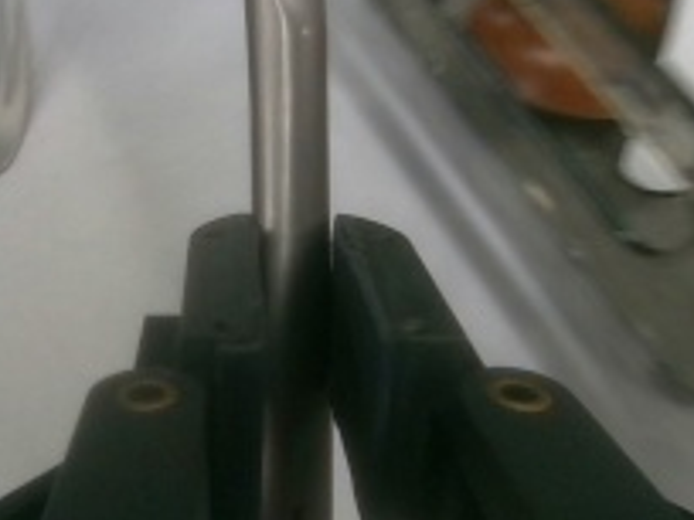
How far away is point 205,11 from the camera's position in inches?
8.74

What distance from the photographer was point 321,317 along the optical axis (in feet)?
0.297

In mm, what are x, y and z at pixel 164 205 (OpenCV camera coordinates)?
(-52, -15, 205)

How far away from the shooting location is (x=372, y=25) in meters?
0.221

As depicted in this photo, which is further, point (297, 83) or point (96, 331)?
point (96, 331)

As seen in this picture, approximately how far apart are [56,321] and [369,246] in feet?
0.441

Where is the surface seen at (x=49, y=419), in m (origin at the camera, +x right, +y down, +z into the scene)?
(-0.078, 0.042, 0.187)

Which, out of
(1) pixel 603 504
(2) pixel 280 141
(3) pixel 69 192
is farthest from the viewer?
(3) pixel 69 192

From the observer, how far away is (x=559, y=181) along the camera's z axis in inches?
7.29

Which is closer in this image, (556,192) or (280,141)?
(280,141)

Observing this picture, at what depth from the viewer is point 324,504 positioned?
94mm

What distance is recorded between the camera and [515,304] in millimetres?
199

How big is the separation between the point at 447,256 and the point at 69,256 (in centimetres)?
10.4

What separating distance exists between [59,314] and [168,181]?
0.048m

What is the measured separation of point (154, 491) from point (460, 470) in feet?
0.087

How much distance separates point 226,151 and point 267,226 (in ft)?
0.404

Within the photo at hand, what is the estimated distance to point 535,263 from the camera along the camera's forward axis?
0.663ft

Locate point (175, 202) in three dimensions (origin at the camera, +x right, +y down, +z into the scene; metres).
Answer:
(-0.049, -0.016, 0.205)

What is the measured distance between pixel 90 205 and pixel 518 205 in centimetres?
11.8

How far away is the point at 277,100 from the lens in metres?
0.093

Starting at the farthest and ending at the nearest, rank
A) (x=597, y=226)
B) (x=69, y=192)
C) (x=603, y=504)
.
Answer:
(x=69, y=192) → (x=597, y=226) → (x=603, y=504)

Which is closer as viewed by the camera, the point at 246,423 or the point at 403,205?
the point at 246,423

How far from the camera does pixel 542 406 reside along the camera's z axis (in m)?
0.068
